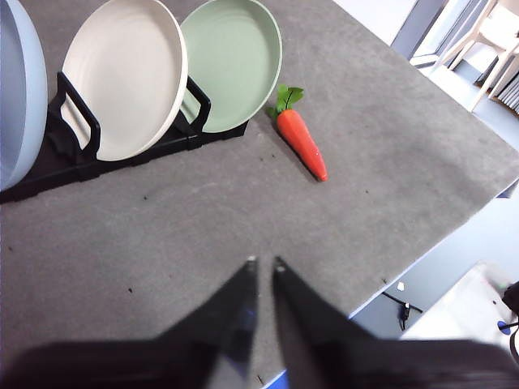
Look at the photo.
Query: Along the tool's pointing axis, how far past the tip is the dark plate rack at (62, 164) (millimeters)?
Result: Still 300 mm.
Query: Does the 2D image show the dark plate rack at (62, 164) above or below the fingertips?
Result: In the 2D image, the dark plate rack at (62, 164) is above the fingertips.
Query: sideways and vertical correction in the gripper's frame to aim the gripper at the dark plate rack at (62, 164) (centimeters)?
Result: It's 23.6 cm left and 4.5 cm down in the gripper's frame.
